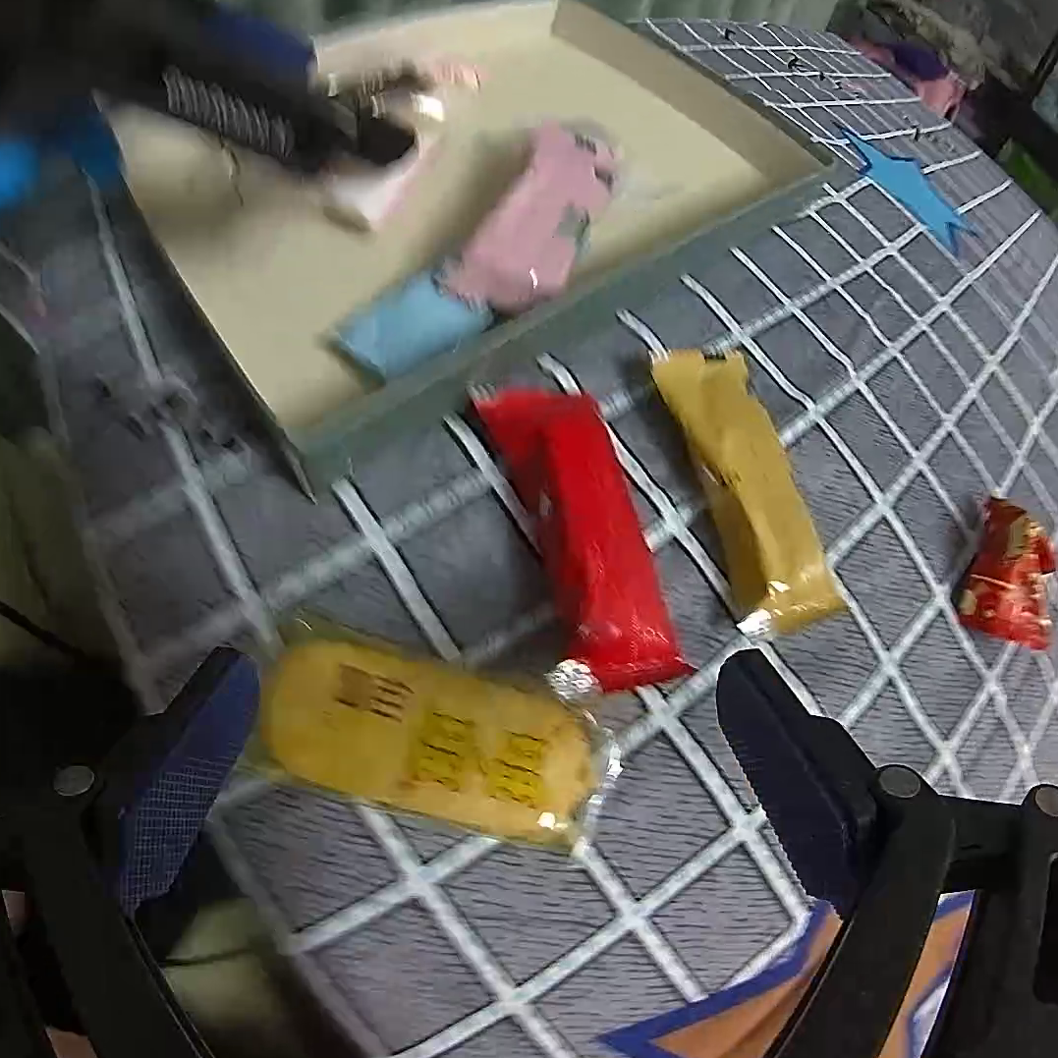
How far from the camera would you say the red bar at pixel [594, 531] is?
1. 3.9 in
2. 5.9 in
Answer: 2
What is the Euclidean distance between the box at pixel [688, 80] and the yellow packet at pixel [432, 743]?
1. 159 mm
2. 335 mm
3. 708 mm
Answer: 2
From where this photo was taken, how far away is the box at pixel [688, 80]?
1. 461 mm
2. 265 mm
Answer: 2
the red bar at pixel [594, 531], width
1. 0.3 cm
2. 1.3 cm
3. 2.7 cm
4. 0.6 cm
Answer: 3
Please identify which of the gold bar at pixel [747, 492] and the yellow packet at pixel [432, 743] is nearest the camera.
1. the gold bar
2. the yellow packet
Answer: 2
